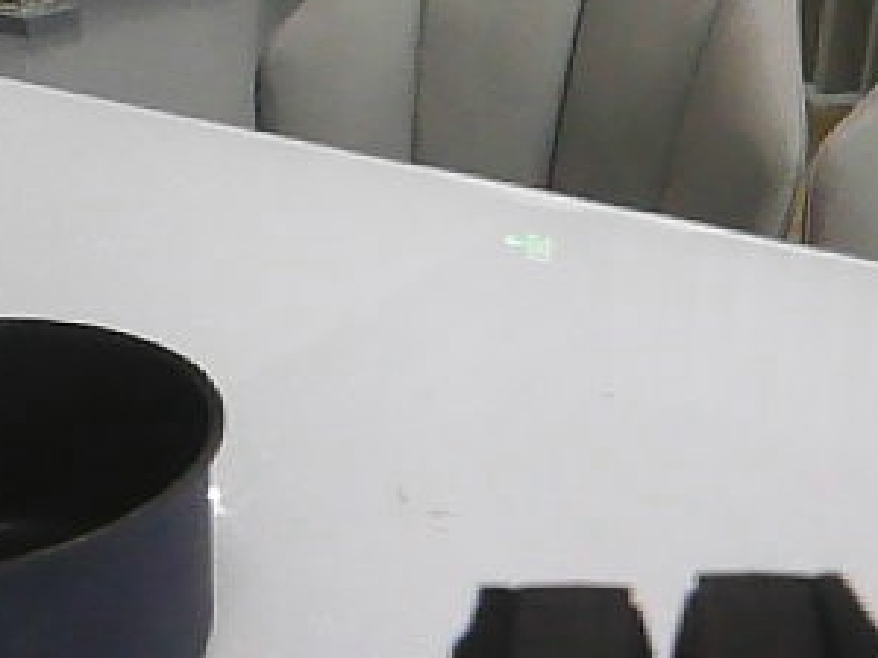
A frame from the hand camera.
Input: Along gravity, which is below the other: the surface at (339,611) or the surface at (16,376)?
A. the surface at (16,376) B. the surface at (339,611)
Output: B.
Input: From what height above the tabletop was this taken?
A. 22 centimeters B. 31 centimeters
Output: B.
